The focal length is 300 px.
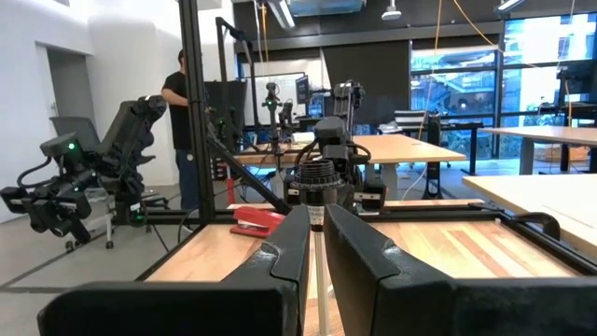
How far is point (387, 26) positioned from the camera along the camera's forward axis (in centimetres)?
446.9

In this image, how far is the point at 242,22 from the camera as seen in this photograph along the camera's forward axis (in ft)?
15.584

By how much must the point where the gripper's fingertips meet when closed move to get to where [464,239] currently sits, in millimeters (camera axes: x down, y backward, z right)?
(136, -516, 334)

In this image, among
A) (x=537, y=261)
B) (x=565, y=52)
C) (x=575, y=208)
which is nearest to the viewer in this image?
(x=537, y=261)

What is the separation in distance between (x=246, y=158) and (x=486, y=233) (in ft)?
5.837

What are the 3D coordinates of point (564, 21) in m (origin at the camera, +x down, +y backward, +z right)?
(-1.942, -4.107, 3.639)

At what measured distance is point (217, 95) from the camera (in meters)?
3.532

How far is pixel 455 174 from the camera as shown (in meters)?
3.770

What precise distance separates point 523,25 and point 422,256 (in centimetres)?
512.0

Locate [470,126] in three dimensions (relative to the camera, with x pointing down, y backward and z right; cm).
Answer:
(-51.9, -409.0, 234.1)

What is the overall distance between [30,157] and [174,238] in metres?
3.878

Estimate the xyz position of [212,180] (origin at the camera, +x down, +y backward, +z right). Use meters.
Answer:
(0.041, -0.802, -0.225)

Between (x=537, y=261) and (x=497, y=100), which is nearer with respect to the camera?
(x=537, y=261)

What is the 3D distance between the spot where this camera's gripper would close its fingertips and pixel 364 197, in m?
0.503

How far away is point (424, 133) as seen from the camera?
11.765 feet

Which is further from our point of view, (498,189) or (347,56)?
(347,56)

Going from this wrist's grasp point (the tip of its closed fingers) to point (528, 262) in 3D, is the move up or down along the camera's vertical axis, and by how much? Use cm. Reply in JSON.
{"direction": "down", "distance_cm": 15.0}

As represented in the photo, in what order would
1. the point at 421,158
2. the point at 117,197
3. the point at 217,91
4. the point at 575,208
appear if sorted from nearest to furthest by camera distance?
the point at 575,208 < the point at 117,197 < the point at 421,158 < the point at 217,91

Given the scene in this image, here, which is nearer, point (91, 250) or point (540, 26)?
point (91, 250)

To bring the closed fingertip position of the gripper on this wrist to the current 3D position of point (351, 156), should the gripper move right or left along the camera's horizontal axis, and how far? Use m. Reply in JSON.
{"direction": "right", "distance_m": 0.091}

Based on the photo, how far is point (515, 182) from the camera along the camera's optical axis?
102.2 cm

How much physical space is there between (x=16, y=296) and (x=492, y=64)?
18.666 ft

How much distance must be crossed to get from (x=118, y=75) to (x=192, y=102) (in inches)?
172.93

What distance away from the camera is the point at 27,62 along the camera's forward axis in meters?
3.550

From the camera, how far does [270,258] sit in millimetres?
67

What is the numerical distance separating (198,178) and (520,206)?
0.838m

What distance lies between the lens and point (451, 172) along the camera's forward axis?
384.5cm
